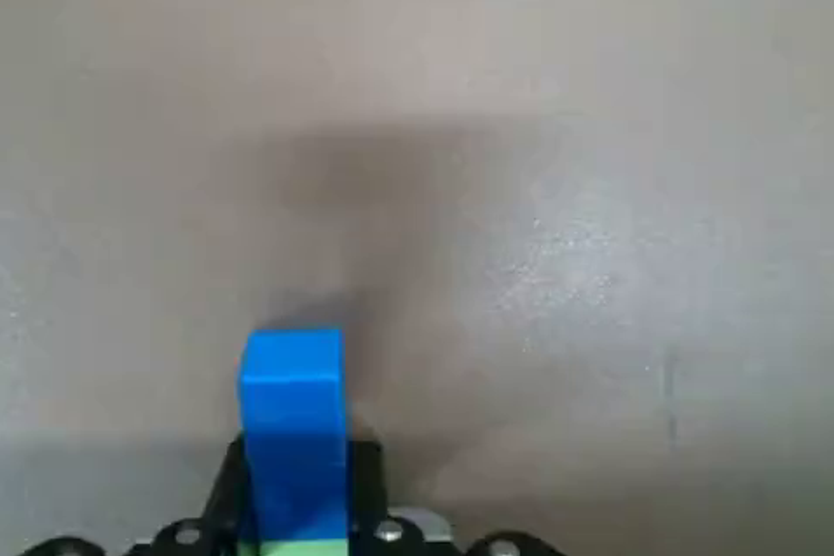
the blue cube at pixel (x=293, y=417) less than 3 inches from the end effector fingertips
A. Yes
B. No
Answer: A
